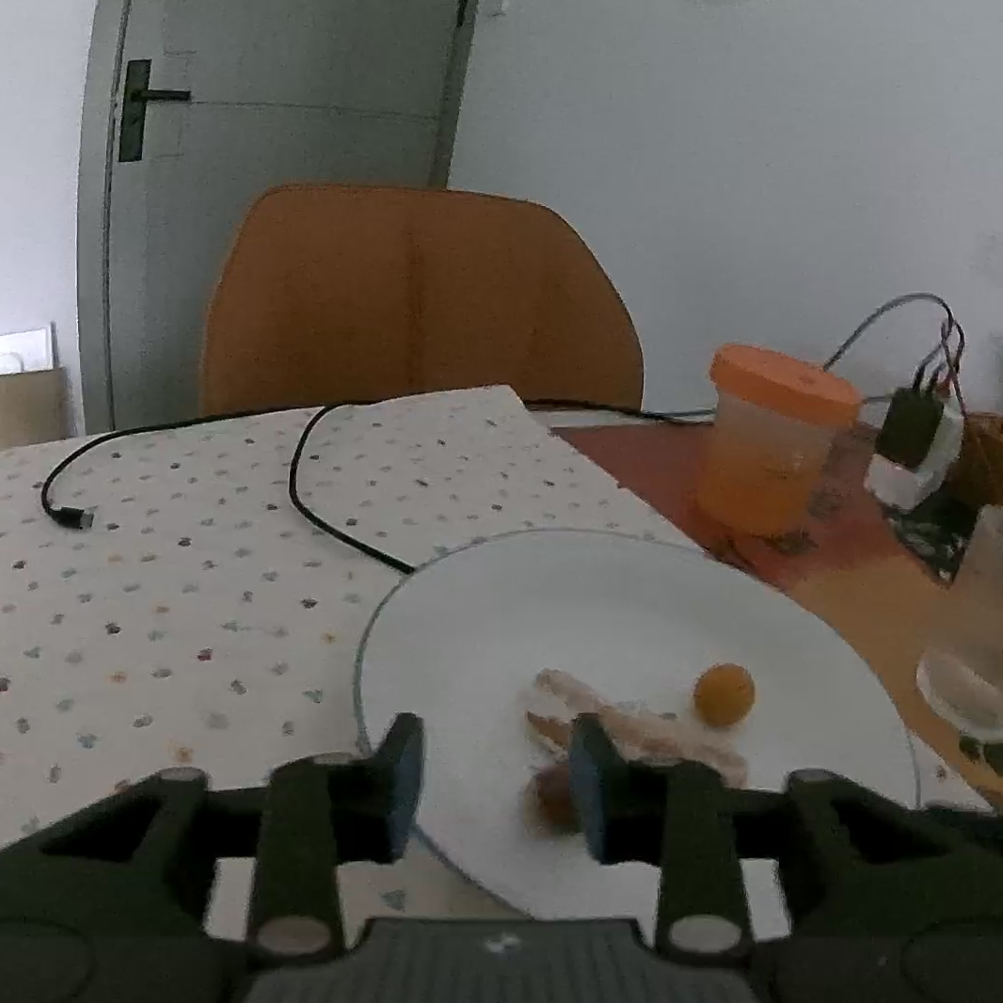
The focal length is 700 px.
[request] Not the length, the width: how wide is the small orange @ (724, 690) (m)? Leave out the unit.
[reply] 0.026
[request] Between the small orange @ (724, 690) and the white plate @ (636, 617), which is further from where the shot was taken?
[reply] white plate
